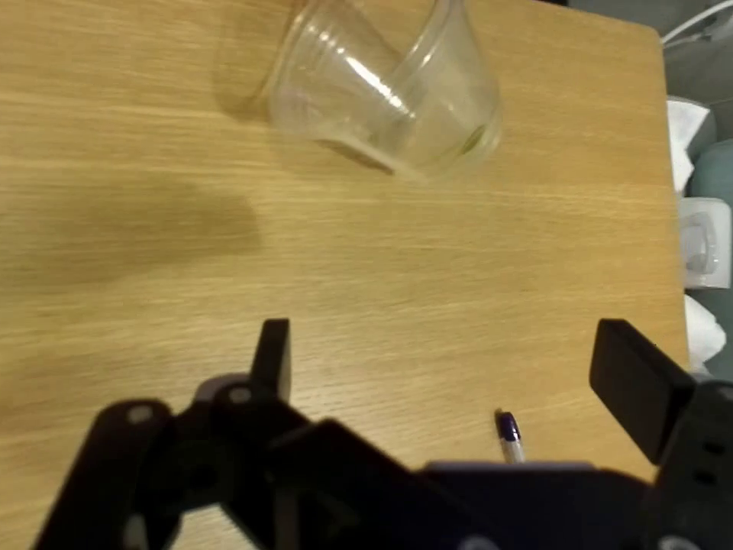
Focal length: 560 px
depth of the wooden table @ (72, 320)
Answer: around 20.8 cm
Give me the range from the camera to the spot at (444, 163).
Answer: around 30.5 cm
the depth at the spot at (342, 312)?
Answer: around 26.9 cm
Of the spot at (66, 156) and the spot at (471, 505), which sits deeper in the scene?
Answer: the spot at (66, 156)
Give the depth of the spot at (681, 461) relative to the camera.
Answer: around 9.1 cm
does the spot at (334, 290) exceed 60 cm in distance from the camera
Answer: no
